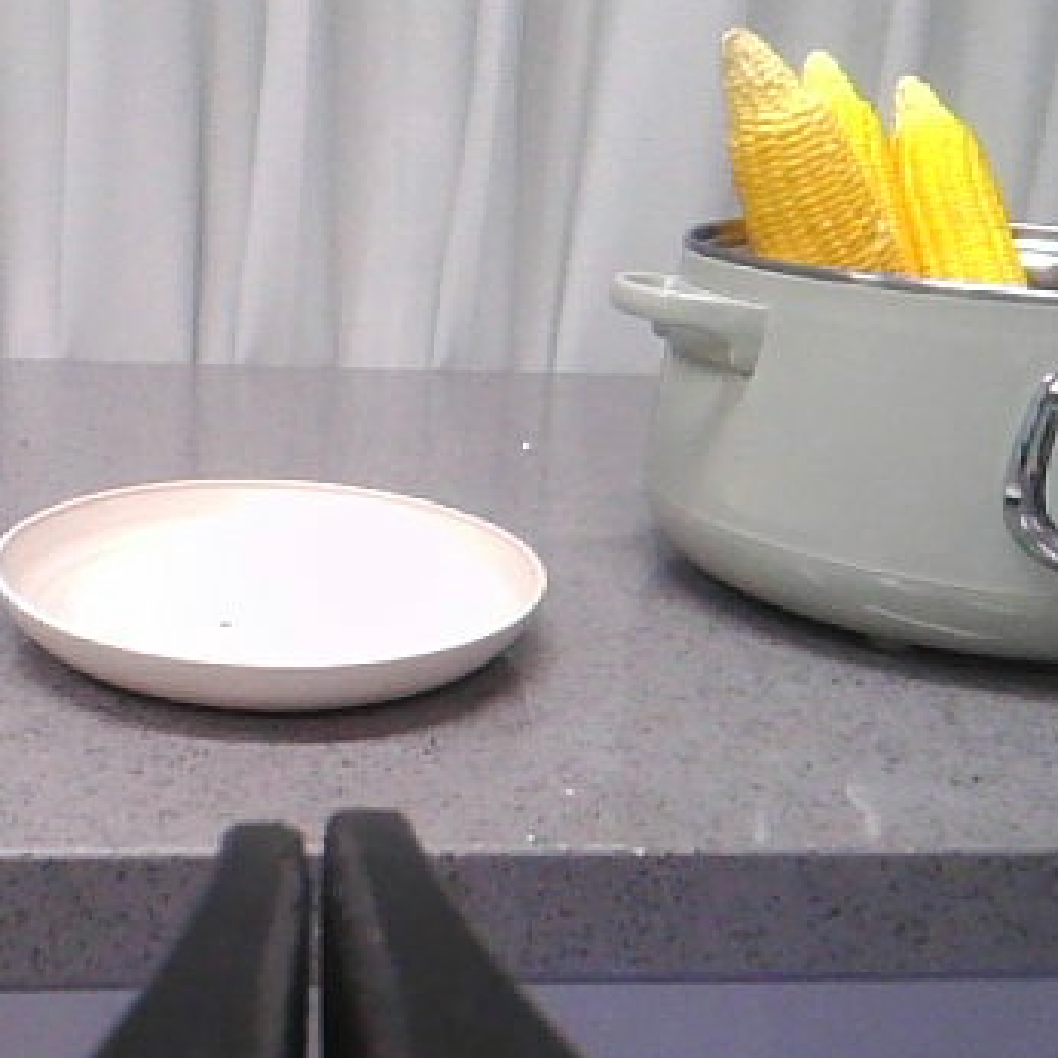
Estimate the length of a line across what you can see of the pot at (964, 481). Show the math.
Physical span ≈ 12.2 cm
Edges: (961, 650), (968, 287)
Apparent span = √((968 - 961)² + (650 - 287)²) = 363 px
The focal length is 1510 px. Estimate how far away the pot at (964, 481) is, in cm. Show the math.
Depth = focal length · physical span / apparent span = 1510 · 12.2 / 363 = 50.7 cm
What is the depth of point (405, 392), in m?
0.936
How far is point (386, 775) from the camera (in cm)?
43.7
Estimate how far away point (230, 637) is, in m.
0.519
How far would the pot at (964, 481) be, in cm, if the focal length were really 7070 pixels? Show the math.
Depth = focal length · physical span / apparent span = 7070 · 12.2 / 363 = 237.6 cm
